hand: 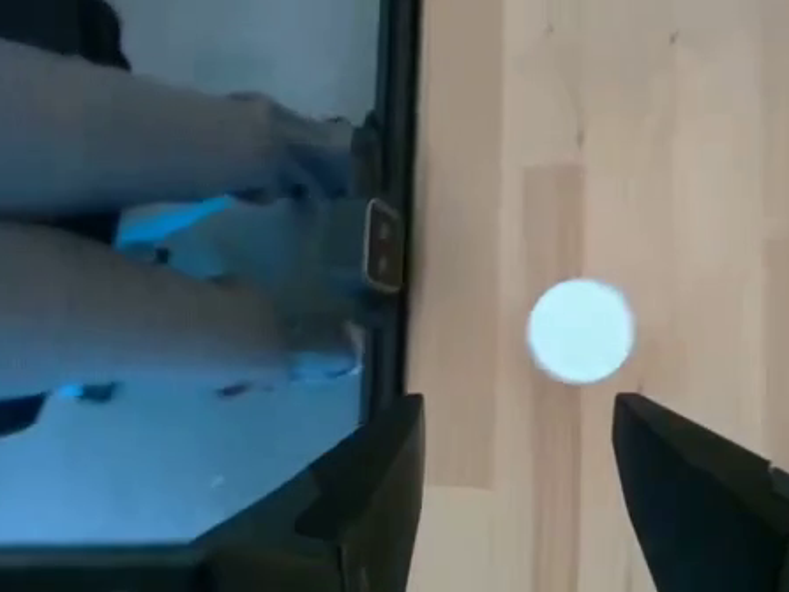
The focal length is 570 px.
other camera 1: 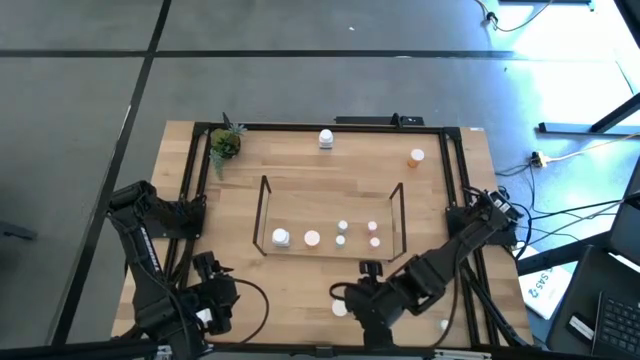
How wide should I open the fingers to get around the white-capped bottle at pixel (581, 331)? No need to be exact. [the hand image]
around 5 cm
